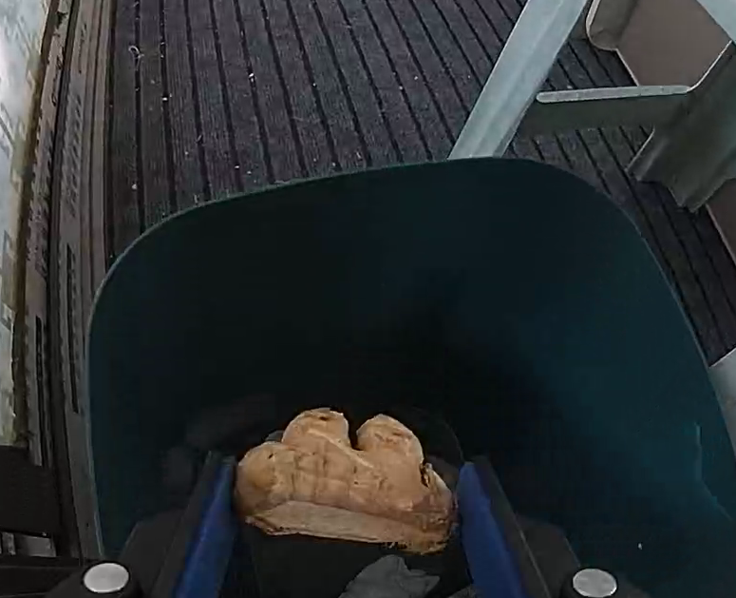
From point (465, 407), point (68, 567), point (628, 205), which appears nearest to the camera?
point (68, 567)

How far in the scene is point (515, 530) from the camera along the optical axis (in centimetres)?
8.9

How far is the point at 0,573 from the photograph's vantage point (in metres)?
0.199

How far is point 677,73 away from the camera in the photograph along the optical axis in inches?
23.25

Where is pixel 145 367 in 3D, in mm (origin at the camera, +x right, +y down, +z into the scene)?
(-90, 27, 223)

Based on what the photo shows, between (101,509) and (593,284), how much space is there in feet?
0.726

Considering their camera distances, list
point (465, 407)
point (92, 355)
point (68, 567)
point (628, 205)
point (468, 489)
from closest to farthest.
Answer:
point (468, 489), point (92, 355), point (68, 567), point (465, 407), point (628, 205)

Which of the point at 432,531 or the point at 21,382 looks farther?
the point at 21,382

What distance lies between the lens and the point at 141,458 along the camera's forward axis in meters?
0.206

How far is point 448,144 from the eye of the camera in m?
0.601

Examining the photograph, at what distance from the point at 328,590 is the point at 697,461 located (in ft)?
0.968

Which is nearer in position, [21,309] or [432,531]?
[432,531]

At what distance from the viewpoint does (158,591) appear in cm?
7.3

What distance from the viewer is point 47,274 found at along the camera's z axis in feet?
1.279

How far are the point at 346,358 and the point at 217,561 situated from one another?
0.276m

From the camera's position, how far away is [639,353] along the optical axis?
0.236 metres

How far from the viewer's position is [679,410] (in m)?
0.213

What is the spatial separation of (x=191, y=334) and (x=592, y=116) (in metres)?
0.379

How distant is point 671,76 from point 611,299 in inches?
20.36

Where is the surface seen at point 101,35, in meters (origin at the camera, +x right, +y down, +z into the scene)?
(-0.324, -0.327, 0.611)

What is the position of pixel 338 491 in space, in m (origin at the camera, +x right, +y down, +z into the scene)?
(-0.006, 0.038, 0.112)

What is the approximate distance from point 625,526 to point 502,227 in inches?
6.26

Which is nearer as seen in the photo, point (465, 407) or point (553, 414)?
point (553, 414)
